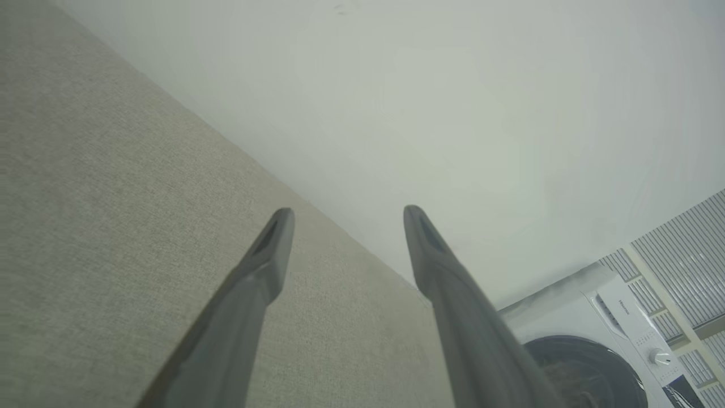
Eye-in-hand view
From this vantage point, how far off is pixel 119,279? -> approximately 0.181 meters
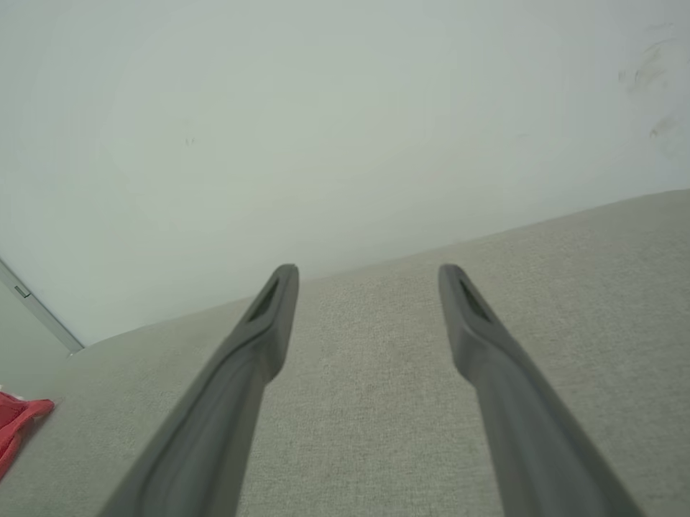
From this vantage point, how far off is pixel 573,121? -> approximately 0.522 meters
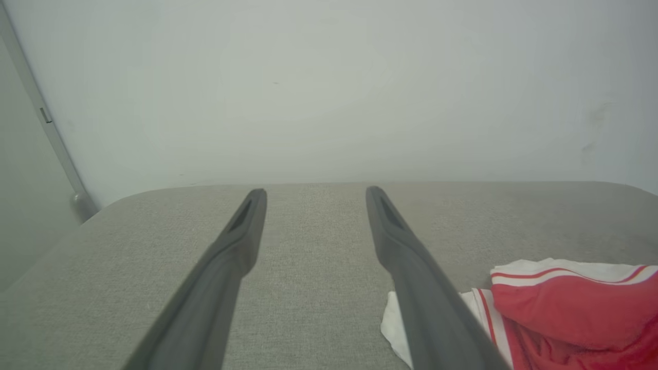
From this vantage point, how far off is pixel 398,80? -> approximately 0.574 meters
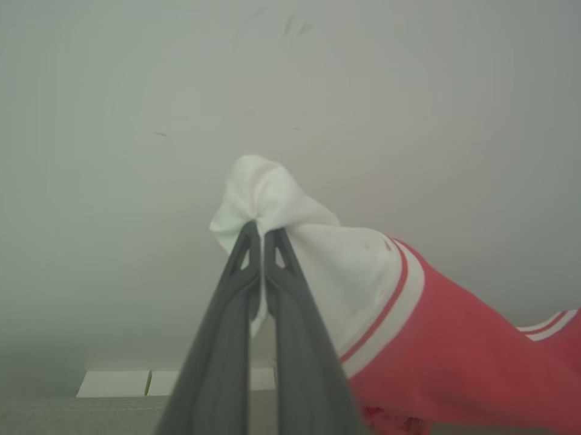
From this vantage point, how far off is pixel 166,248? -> approximately 0.315 meters
